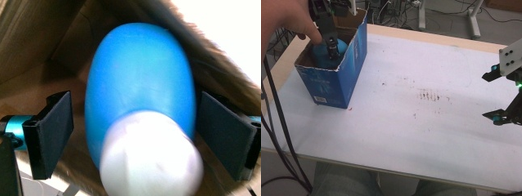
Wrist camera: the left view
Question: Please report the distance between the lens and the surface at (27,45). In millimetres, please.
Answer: 112

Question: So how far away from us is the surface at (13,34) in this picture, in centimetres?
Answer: 8.3

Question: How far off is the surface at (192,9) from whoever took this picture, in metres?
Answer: 0.224

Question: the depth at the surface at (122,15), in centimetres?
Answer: 19.4

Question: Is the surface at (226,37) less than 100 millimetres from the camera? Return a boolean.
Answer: false

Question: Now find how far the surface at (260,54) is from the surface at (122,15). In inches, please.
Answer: 7.8

